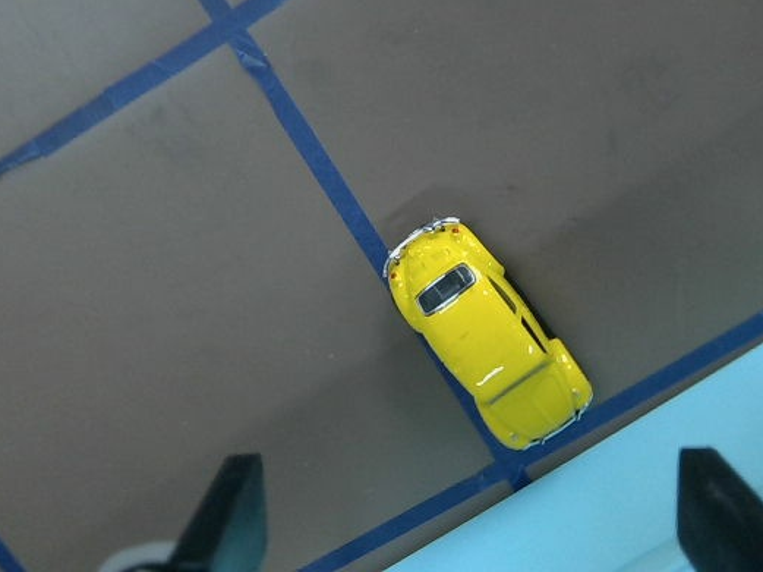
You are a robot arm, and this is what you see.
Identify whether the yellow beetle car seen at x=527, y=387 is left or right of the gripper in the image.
right
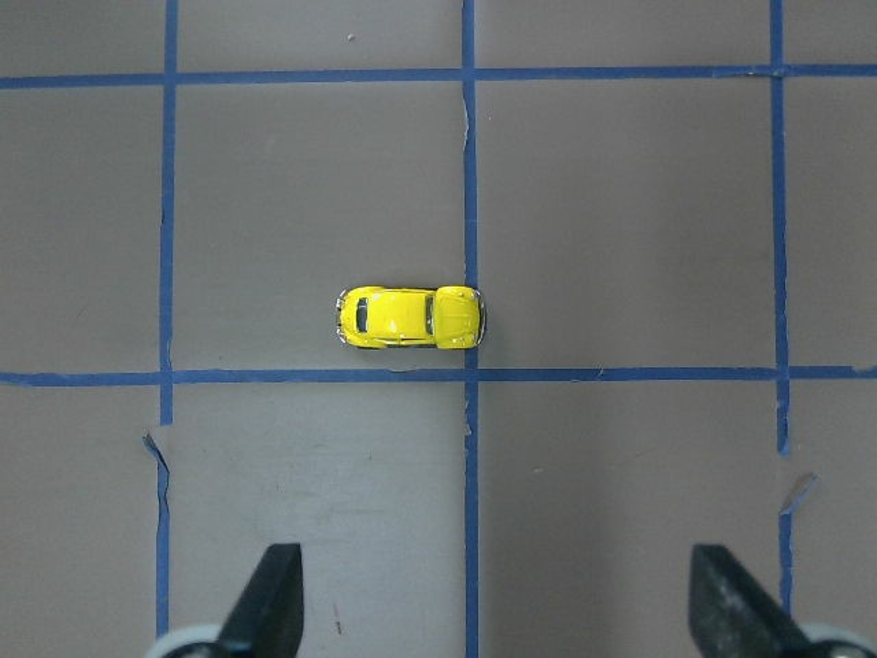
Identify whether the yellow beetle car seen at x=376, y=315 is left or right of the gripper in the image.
left
